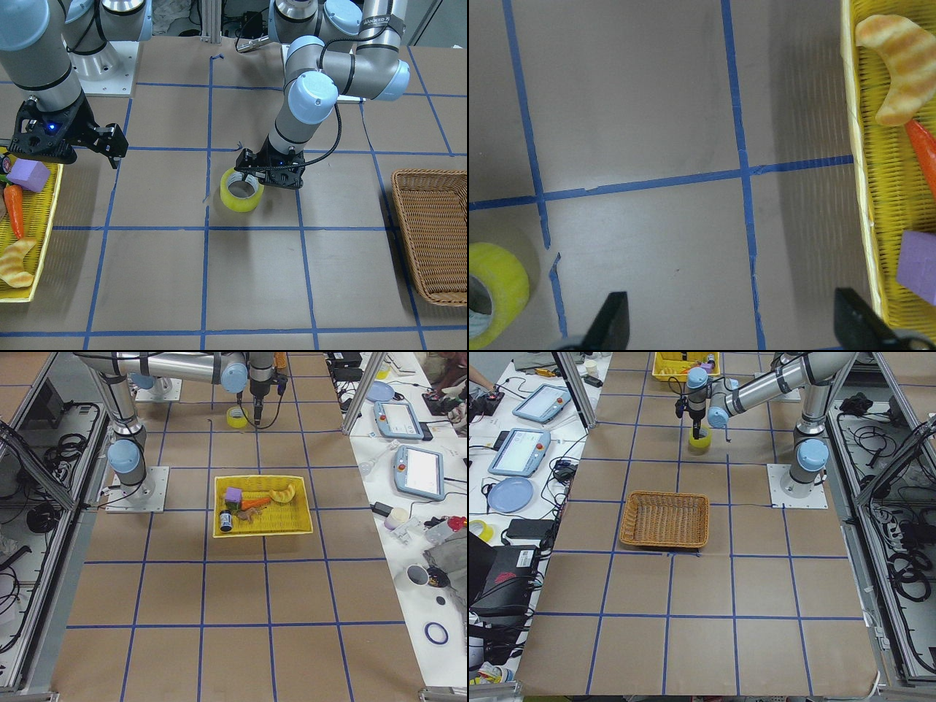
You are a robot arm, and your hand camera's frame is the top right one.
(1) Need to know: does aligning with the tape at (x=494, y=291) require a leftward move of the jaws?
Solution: Yes.
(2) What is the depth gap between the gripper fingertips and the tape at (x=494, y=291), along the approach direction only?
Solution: ~19.0 centimetres.
